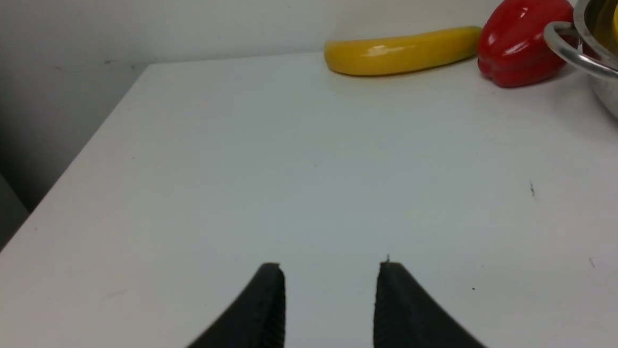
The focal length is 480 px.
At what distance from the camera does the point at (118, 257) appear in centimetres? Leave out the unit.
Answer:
32.9
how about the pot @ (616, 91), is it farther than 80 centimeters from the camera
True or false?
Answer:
false
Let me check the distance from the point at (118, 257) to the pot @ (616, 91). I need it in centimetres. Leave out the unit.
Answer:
37.7
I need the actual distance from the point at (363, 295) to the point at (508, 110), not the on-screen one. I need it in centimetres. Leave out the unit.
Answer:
23.8
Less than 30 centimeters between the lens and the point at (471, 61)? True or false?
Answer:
false
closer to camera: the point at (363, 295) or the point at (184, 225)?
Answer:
point at (363, 295)
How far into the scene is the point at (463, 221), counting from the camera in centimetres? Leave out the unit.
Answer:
32.0
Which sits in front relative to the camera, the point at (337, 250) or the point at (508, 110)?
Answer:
point at (337, 250)
